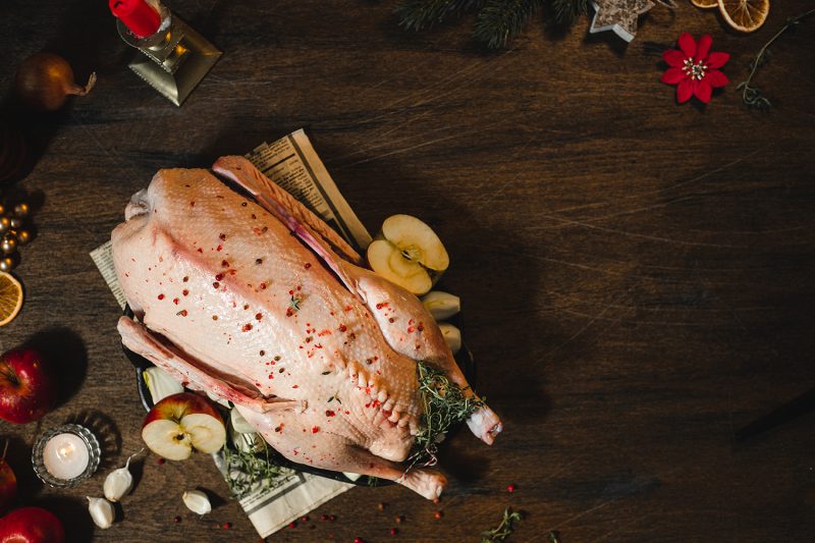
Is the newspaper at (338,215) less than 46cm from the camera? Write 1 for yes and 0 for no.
0
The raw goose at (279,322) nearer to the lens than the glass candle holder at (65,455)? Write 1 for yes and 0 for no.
1
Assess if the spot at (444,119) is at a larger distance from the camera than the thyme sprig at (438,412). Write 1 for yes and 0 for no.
1
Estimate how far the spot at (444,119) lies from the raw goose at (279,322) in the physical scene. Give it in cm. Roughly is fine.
28cm
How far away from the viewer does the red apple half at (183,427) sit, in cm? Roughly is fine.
79cm
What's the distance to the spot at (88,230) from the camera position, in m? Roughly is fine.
0.84m
